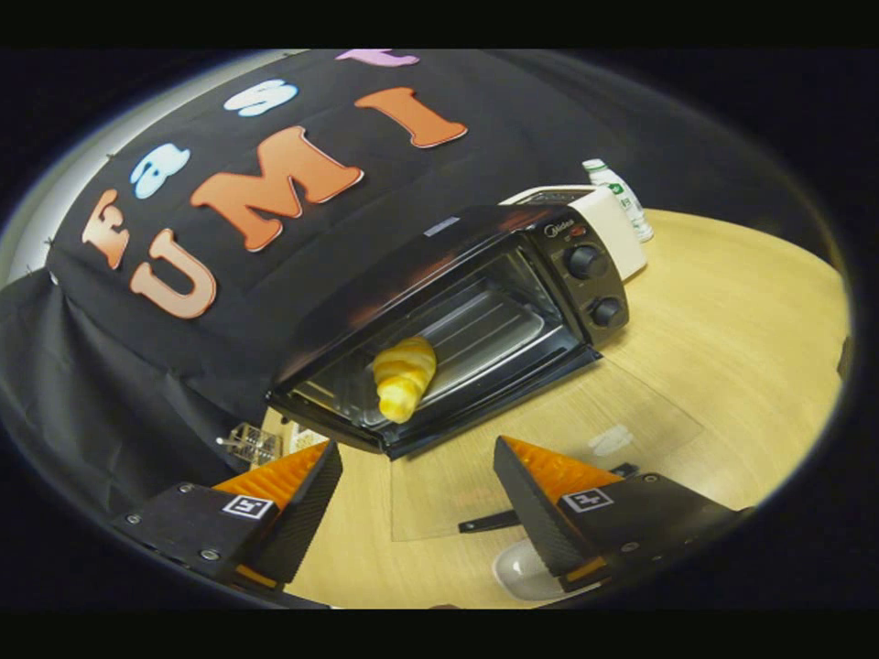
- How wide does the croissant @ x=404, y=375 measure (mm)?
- About 67 millimetres, judging by the image.
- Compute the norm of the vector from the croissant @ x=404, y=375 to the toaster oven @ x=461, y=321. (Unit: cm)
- About 12.8 centimetres apart.
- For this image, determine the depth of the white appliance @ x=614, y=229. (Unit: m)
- That's 0.284 metres.
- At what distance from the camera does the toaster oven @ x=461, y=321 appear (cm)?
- About 40.1 centimetres from the camera.
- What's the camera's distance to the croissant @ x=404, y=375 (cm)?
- Approximately 32.8 centimetres.
